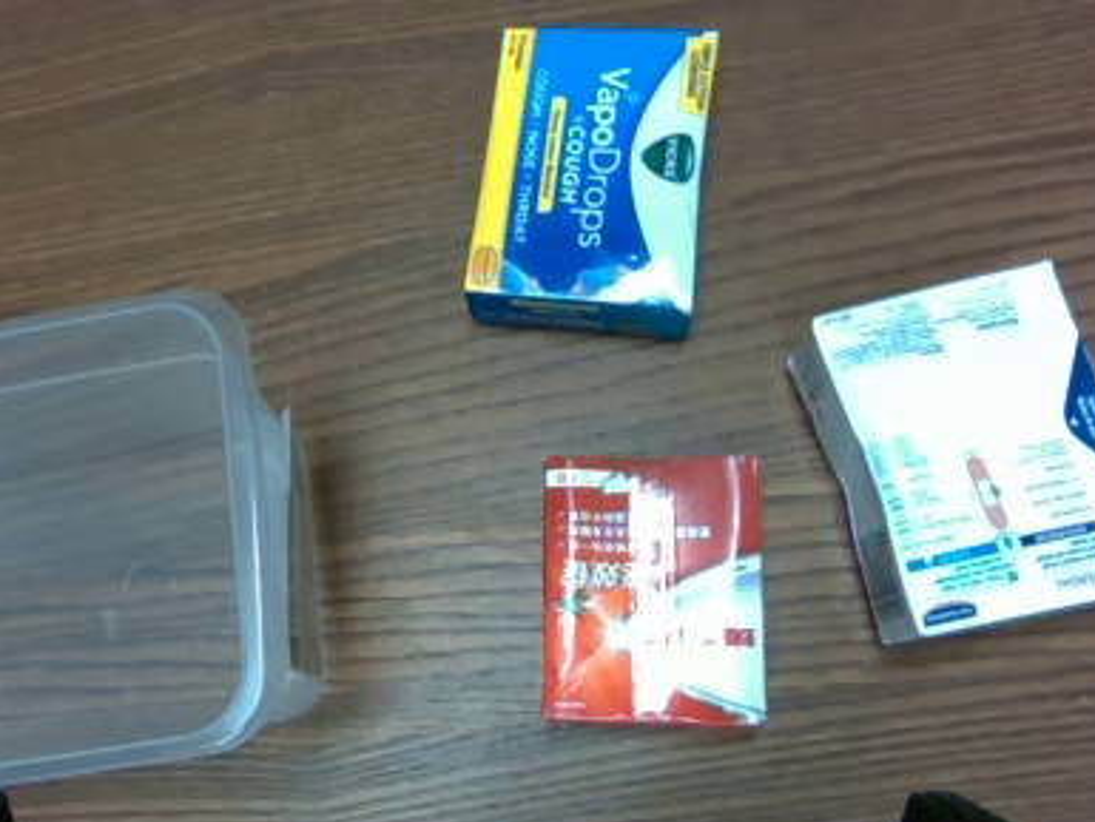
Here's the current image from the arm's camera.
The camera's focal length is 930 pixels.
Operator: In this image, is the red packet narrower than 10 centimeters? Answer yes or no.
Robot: yes
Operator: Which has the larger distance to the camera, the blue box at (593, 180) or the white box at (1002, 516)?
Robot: blue box
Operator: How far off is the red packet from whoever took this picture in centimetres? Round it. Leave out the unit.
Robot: 30
